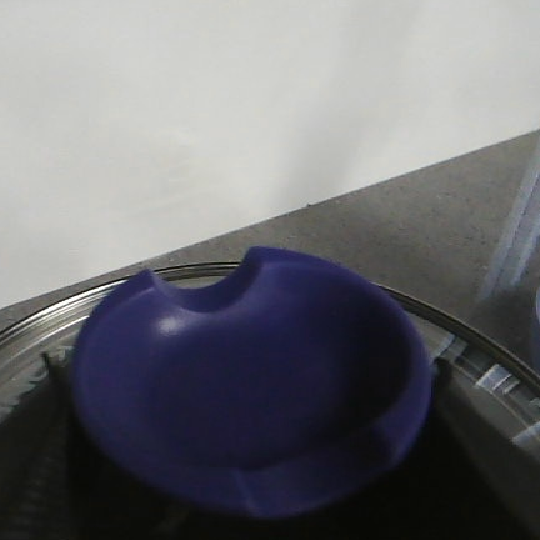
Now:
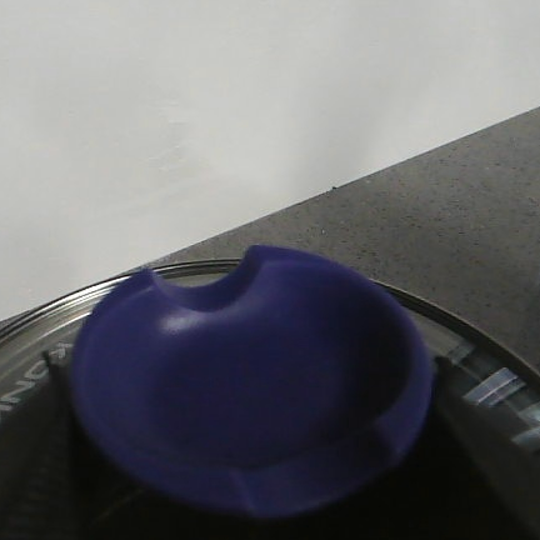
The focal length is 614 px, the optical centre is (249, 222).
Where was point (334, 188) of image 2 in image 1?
[309, 205]
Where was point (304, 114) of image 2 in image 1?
[288, 141]
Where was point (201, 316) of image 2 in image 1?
moved
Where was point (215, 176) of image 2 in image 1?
[211, 189]
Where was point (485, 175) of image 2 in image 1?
[436, 203]
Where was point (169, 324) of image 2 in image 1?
moved
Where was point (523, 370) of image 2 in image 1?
moved
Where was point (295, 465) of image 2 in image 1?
on the gripper
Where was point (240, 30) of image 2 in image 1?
[243, 71]
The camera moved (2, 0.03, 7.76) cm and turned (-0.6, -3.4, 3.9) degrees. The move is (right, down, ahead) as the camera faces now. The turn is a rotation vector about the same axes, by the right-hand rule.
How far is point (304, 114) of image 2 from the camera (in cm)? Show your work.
Match in image 1: (288, 141)
Lens distortion: small
With the camera's turn undone = (288, 141) rotated by (0.6, 3.4, -3.9) degrees = (319, 130)
Shift in y = 130 - 114 = 16 px
Pixels from centre = 130 - 222 = -92 px
Depth = (focal length * move down - pixels from centre * move ahead) / shift = (614 * 0.03 - (-92) * 7.76) / 16 = (18.42 - (-713.92)) / 16 = 732.34 / 16 = 45.8 cm
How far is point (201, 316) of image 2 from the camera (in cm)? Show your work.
Match in image 1: it moved, so can't triangulate
Depth by eye: about 11.1 cm
